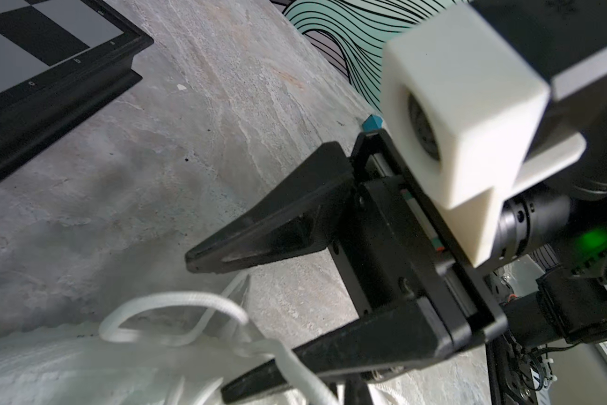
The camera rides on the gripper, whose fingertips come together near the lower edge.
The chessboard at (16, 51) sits 241 millimeters from the gripper's fingertips.
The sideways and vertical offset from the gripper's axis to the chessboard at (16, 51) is 180 millimeters left and 87 millimeters up.
